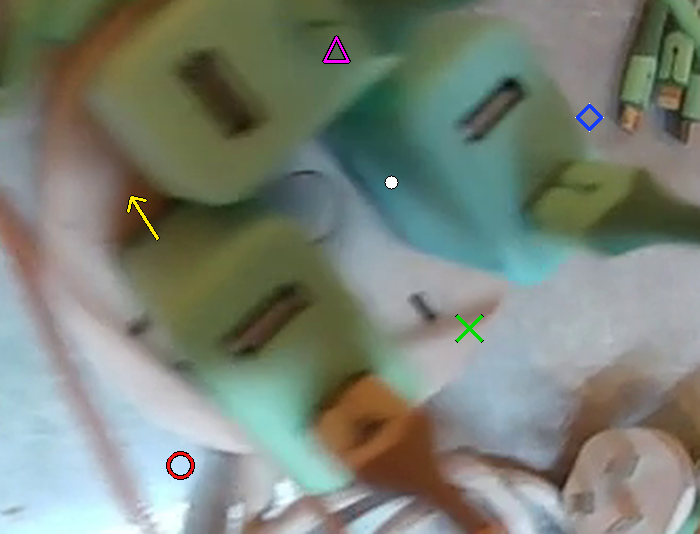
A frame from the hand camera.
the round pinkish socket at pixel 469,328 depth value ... 8 in.
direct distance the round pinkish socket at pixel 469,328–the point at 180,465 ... 3 in.
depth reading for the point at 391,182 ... 6 in.
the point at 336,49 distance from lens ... 5 in.
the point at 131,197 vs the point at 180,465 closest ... The point at 131,197.
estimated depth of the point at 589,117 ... 9 in.
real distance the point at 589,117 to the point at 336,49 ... 5 in.
